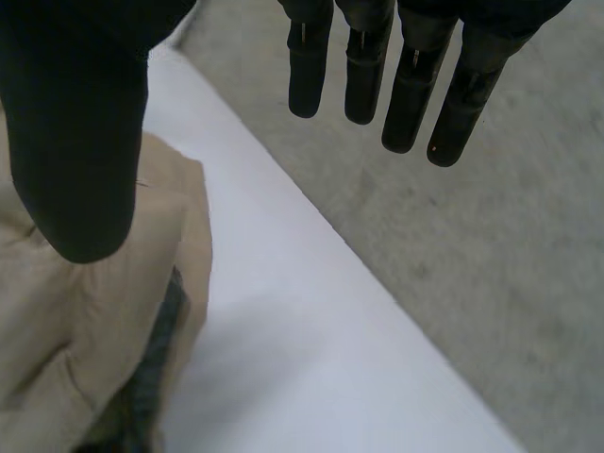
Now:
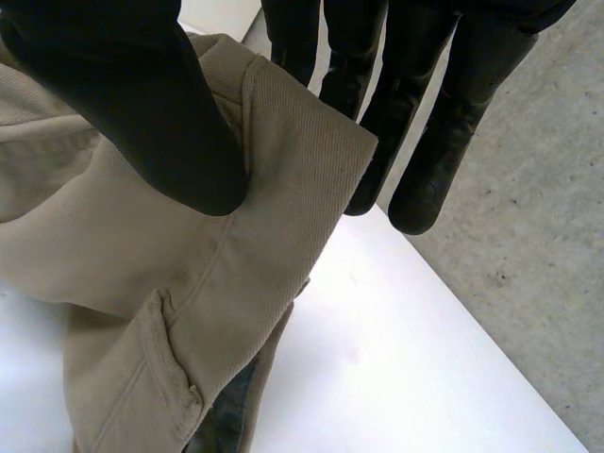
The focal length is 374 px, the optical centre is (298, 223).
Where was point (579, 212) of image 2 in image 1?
[485, 211]
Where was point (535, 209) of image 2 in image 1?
[450, 208]
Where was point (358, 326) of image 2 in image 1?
[287, 325]
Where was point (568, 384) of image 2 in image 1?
[478, 360]
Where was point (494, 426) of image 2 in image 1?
[410, 403]
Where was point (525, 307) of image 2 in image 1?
[443, 295]
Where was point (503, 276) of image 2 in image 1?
[424, 269]
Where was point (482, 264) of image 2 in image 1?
[407, 258]
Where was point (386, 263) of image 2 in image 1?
[319, 263]
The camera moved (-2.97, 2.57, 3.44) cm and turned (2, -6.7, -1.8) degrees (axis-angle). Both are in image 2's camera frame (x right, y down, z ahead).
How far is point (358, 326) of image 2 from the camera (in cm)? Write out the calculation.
In image 1: (287, 325)
Lens distortion: small
Without the rotation = (287, 325) rotated by (-2, 6.7, 1.8) degrees = (327, 340)
Disparity in x = 327 − 358 = -31 px
Pixels from centre = 327 − 298 = 29 px
Depth = (focal length × move right − pixels from centre × move ahead) / disparity = (374 × (-2.97) − 29 × 3.44) / (-31) = (-1110.78 − 99.76) / (-31) = -1210.54 / (-31) = 39.0 cm
